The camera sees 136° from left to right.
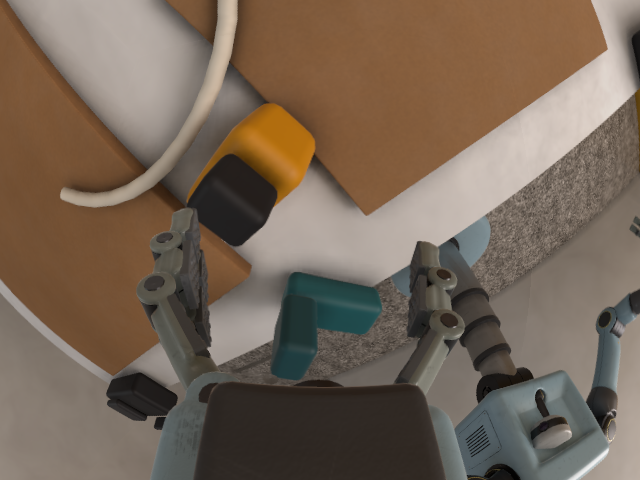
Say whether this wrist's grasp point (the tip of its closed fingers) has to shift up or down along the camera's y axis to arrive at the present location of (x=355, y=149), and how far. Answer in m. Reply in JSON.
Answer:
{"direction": "up", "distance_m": 0.112}

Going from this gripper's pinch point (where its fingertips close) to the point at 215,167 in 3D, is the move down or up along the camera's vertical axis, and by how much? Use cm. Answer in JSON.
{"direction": "up", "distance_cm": 5.9}

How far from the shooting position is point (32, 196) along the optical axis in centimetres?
30.1

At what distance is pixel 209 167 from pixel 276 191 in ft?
0.235

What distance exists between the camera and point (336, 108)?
28.0 centimetres

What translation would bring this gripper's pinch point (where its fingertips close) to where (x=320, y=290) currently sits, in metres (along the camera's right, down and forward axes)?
(0.007, 0.072, 0.261)

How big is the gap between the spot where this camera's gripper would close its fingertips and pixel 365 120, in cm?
20.9

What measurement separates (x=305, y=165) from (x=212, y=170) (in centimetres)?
8.9

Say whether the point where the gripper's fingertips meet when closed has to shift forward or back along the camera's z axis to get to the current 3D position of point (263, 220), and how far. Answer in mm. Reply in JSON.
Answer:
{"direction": "forward", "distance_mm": 52}

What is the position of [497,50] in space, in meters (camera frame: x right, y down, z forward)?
(0.221, -0.236, 0.226)

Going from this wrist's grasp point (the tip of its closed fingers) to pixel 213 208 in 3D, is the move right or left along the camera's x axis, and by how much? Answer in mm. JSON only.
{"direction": "left", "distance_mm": 73}

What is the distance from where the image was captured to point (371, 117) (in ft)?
0.936

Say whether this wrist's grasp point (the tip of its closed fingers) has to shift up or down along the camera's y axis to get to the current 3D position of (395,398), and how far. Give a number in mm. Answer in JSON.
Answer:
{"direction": "down", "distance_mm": 17}

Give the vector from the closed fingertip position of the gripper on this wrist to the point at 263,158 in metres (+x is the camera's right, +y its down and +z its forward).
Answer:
(-0.041, -0.072, 0.068)

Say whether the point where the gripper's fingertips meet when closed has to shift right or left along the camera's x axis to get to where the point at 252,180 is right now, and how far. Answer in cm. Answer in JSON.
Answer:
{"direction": "left", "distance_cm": 4.7}

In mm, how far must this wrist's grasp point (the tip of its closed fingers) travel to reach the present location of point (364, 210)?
222

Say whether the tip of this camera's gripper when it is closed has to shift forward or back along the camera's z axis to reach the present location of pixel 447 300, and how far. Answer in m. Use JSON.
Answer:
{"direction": "back", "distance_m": 0.037}

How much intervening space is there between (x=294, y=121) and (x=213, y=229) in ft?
0.466

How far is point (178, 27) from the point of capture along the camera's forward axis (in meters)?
0.228

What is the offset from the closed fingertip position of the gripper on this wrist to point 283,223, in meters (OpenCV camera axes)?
(-0.047, -0.029, 0.244)
